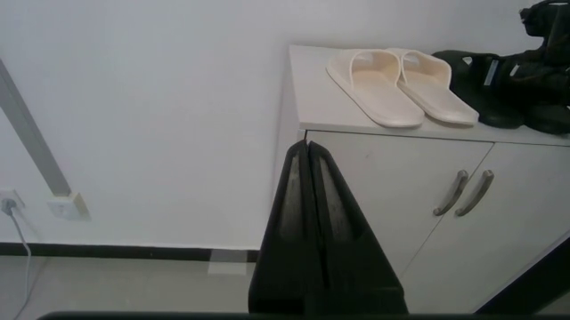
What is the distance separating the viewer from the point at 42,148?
1.922 ft

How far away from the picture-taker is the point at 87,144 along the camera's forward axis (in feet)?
1.94

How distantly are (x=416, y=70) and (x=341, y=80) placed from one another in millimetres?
107

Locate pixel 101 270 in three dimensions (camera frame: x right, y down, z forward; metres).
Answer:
(-0.514, 0.303, 0.808)

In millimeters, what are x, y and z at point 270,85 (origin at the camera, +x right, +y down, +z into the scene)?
(-23, -144, 533)

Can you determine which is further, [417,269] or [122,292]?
[122,292]

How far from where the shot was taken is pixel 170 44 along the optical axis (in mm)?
481

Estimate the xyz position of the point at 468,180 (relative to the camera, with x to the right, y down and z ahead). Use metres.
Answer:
(0.237, 0.021, 0.362)

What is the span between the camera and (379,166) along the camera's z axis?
1.102 feet

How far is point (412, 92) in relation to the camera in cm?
34.7

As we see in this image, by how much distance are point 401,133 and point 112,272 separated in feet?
2.82

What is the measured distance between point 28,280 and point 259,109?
0.79m

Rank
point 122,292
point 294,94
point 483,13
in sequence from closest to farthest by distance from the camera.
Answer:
point 294,94 < point 483,13 < point 122,292

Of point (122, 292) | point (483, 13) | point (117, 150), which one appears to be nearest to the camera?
point (483, 13)

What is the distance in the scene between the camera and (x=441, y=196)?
37.8cm

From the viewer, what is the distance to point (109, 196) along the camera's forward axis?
0.69m

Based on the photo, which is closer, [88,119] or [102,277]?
[88,119]

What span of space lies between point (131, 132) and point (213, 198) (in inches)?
9.46

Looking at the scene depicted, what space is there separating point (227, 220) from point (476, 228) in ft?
1.82

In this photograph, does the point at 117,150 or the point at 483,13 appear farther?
the point at 117,150

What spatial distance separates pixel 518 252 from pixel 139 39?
0.72 metres

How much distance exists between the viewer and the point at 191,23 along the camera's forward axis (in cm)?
46.5

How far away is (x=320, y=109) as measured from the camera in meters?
0.31
